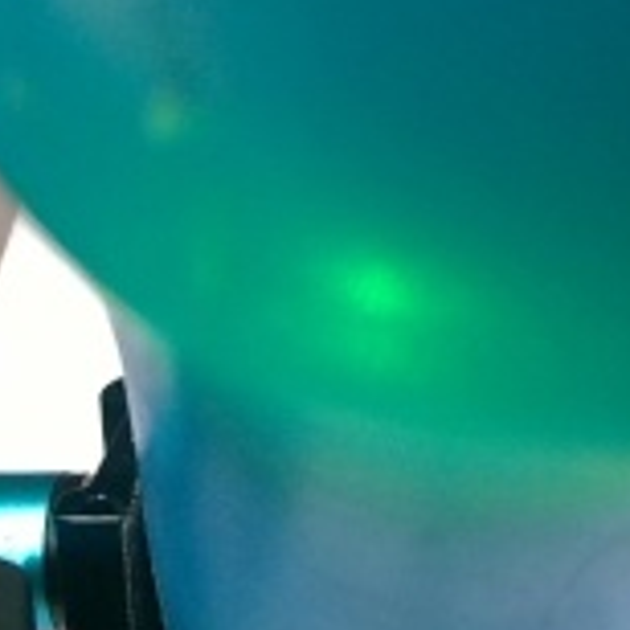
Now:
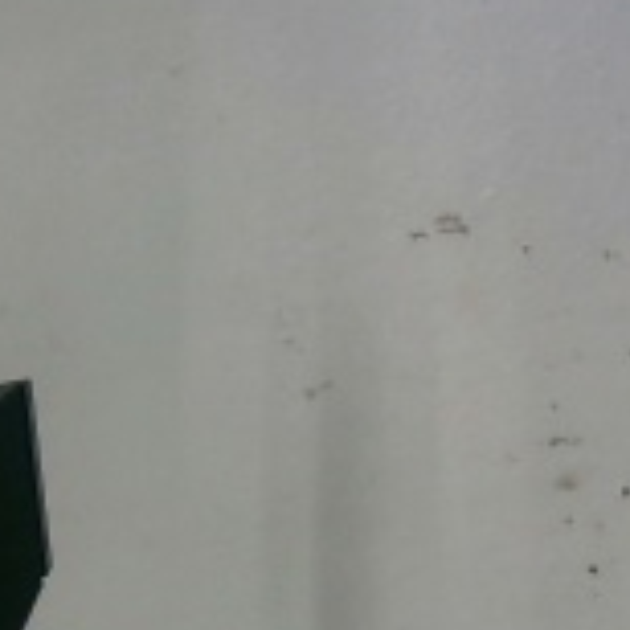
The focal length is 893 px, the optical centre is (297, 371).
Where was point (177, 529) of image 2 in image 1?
out of view
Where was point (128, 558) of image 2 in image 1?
out of view
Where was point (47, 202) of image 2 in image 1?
hidden
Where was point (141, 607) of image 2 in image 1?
out of view
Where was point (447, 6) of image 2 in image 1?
hidden
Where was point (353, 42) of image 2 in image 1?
hidden
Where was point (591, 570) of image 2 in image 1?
out of view
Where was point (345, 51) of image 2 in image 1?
hidden
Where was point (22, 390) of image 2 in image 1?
on the gripper
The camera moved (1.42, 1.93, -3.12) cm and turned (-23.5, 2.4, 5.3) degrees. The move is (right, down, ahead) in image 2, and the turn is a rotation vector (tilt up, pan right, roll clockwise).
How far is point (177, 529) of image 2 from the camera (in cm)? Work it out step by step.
In image 1: out of view, so can't triangulate
Estimated depth ≈ 22.5 cm
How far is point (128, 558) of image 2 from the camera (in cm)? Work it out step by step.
In image 1: out of view, so can't triangulate
Estimated depth ≈ 22.3 cm
